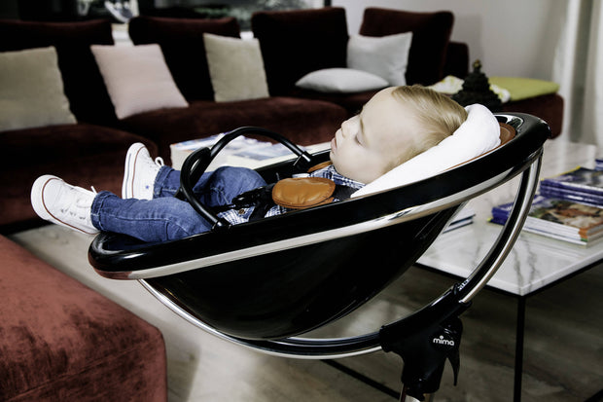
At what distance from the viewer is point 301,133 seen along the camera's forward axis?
316 cm

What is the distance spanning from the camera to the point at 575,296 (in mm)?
1817

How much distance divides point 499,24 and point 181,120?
3.01 m

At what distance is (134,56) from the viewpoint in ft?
9.73

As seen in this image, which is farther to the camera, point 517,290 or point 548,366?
point 548,366

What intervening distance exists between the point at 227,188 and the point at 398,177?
47 centimetres

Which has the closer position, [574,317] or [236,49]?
[574,317]

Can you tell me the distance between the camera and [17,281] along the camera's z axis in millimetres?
1229

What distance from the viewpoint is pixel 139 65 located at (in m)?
2.96

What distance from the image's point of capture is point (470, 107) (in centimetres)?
96

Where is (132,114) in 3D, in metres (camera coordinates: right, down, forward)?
(-0.84, -0.43, 2.91)

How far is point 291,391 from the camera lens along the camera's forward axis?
4.51 feet

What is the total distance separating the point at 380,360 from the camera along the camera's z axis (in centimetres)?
150

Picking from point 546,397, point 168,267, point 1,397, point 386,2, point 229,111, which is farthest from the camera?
point 386,2

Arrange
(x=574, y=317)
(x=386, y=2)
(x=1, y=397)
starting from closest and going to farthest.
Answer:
(x=1, y=397) < (x=574, y=317) < (x=386, y=2)

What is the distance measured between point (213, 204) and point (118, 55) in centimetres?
201

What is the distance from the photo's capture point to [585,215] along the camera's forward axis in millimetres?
1447

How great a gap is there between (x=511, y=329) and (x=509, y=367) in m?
0.20

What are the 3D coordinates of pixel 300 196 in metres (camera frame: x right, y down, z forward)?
(0.00, -0.01, 0.87)

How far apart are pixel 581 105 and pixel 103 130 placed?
3.45 m

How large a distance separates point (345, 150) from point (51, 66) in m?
2.18

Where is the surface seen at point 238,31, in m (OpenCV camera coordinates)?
(-0.38, -1.03, 3.58)

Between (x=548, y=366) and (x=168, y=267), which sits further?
(x=548, y=366)
